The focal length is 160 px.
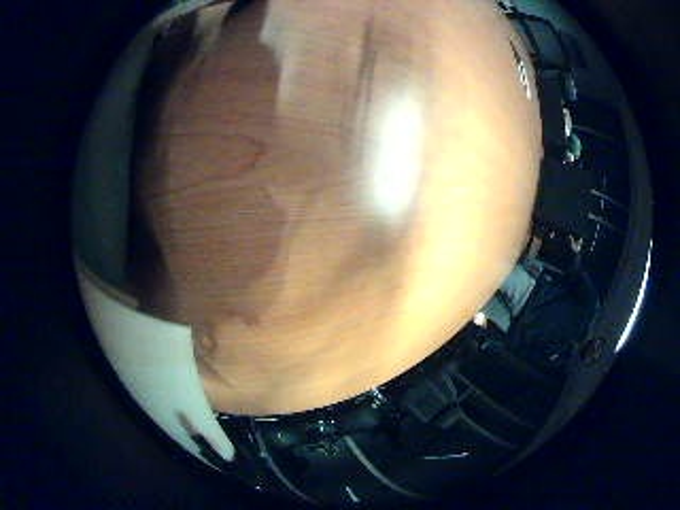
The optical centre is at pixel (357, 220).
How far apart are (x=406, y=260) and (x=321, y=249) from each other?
0.191 feet

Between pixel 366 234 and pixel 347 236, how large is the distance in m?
0.01

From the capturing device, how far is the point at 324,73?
0.05m

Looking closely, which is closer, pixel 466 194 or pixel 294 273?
pixel 294 273

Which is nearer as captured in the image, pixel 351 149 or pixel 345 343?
pixel 351 149

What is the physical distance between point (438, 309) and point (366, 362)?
0.343ft

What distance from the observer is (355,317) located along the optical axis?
0.10 metres

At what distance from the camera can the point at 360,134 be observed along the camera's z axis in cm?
6.1

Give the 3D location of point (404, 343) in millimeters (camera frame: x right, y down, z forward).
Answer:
(55, 154, 156)

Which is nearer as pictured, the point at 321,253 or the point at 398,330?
the point at 321,253

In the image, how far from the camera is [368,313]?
0.328 ft

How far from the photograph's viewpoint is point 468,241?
0.460 feet

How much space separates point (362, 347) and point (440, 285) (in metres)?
0.10

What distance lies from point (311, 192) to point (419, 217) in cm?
6.5

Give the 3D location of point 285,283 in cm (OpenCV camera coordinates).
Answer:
(-3.4, 3.1, 6.5)

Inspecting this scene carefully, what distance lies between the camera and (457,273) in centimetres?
15.3

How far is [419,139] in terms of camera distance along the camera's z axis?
0.07 meters

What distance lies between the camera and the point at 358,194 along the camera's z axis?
0.07 meters

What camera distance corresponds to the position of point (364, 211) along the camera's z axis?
73 millimetres

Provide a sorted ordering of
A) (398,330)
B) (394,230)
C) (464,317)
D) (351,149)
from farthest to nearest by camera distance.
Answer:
(464,317), (398,330), (394,230), (351,149)

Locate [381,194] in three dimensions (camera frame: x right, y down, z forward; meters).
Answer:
(0.011, -0.011, 0.075)

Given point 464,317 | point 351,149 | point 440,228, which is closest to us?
point 351,149
